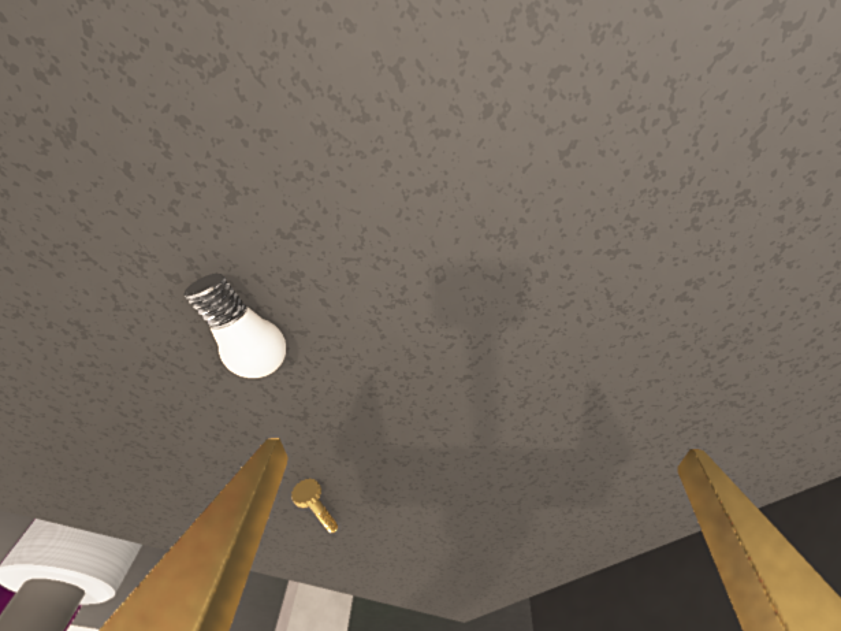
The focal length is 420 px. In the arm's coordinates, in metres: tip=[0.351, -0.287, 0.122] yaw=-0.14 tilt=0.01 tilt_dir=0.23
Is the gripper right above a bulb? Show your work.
Bulb: at (237, 329)
Where the gripper would land: (474, 274)
Error right in the image ≈ -0.099 m
Error up in the image ≈ -0.016 m
Image right, in the arm's axes = (cos(yaw), sin(yaw)) = (cos(-0.14), sin(-0.14)) = (0.990, -0.140)
Image up, in the arm's axes = (-sin(yaw), cos(yaw)) = (0.140, 0.990)
Move = error right × image right + error up × image up = -0.099 × (0.990, -0.140) + (-0.016) × (0.140, 0.990) = (-0.100, -0.002) m
Goal = tip + move = (0.351, -0.287) + (-0.100, -0.002) = (0.251, -0.289) m
Length of the move = √((-0.100)² + (-0.002)²) = 0.100 m
Lined up (within 0.02 m)? 0.100 ≥ 0.02, so no
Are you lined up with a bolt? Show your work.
Bolt: at (309, 497)
Where the gripper would land: (474, 274)
Error right in the image ≈ -0.101 m
Error up in the image ≈ -0.164 m
Image right, in the arm's axes = (cos(yaw), sin(yaw)) = (cos(-0.14), sin(-0.14)) = (0.990, -0.140)
Image up, in the arm's axes = (-sin(yaw), cos(yaw)) = (0.140, 0.990)
Move = error right × image right + error up × image up = -0.101 × (0.990, -0.140) + (-0.164) × (0.140, 0.990) = (-0.123, -0.148) m
Goal = tip + move = (0.351, -0.287) + (-0.123, -0.148) = (0.228, -0.435) m
Length of the move = √((-0.123)² + (-0.148)²) = 0.192 m
Lined up (within 0.02 m)? 0.192 ≥ 0.02, so no
